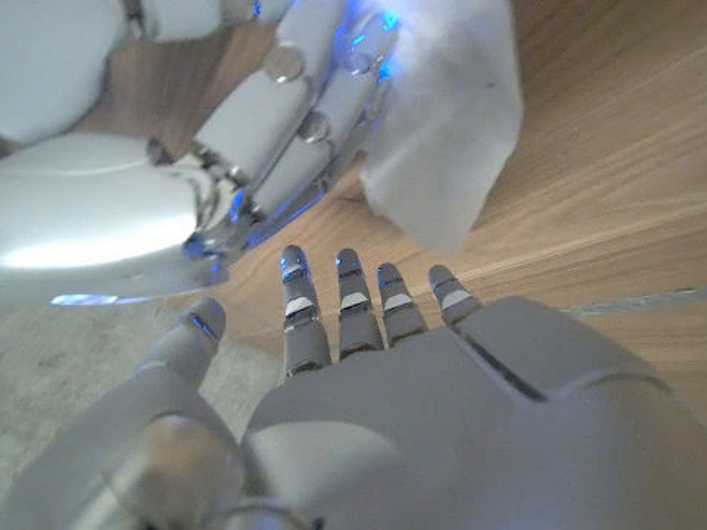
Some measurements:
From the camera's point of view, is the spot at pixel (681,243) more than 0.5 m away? No.
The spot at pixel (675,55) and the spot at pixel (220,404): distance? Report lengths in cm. 83.2
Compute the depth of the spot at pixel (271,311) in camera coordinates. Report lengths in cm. 52.8
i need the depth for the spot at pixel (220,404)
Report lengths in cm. 74.1
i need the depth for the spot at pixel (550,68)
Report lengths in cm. 14.1
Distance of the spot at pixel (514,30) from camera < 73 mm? No.
